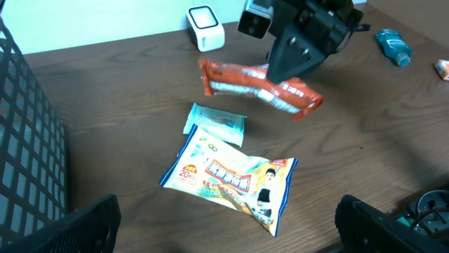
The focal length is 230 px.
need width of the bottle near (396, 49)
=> 7.2cm
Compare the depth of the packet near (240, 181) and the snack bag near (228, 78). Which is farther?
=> the packet
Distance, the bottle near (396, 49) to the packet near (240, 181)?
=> 68.3cm
